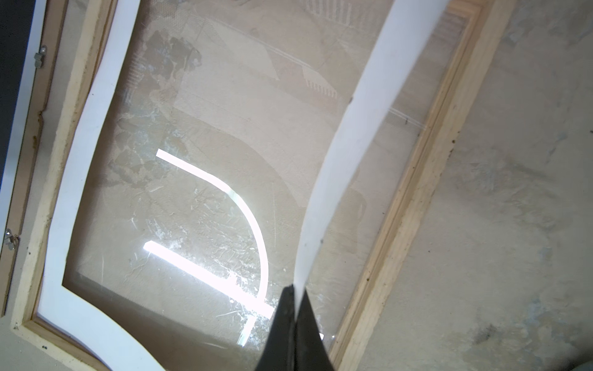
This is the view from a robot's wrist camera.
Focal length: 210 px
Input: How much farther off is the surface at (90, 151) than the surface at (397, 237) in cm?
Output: 5.5 cm.
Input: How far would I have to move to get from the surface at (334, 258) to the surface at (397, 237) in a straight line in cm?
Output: 5.8 cm.
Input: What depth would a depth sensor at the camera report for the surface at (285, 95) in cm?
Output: 18.9 cm.
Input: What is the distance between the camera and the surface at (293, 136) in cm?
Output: 19.0 cm.
